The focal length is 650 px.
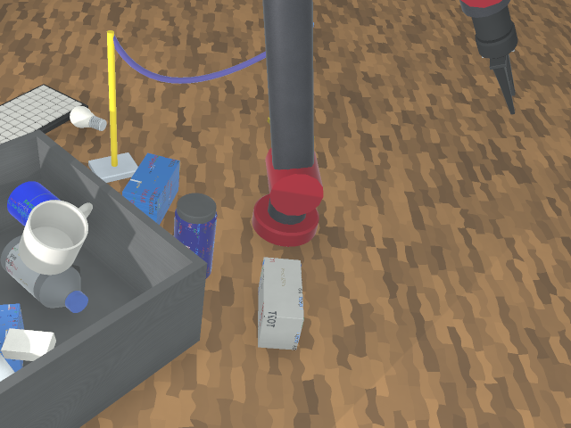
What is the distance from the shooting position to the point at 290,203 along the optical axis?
1134mm

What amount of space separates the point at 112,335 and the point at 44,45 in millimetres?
1049

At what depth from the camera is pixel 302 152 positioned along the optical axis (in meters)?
1.087

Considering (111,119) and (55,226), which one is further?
(111,119)

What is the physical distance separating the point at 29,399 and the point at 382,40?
1.490m

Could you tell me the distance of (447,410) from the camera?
976mm

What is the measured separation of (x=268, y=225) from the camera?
46.39 inches

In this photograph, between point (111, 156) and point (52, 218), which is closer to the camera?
point (52, 218)

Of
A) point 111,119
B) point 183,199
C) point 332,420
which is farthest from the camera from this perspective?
point 111,119

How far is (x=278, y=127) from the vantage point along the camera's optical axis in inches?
41.53

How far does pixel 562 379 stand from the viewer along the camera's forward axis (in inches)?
41.47

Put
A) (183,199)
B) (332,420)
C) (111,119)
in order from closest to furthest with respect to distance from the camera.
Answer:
(332,420) → (183,199) → (111,119)

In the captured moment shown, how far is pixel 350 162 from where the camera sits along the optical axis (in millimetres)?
1424

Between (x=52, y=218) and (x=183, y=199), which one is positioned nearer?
(x=52, y=218)

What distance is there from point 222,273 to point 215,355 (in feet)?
0.565

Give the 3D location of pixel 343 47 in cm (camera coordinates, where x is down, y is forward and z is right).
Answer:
(-47.0, 184.5, 16.5)

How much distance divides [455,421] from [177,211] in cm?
52.4

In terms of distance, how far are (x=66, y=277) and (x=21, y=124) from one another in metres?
0.514

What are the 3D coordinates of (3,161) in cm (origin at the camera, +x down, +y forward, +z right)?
(-8.2, 103.1, -44.6)

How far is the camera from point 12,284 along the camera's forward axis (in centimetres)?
103.1

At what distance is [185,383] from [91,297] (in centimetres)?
21.8

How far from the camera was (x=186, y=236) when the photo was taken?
40.13 inches

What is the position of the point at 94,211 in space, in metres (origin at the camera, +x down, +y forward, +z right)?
(-0.004, 1.031, -0.302)
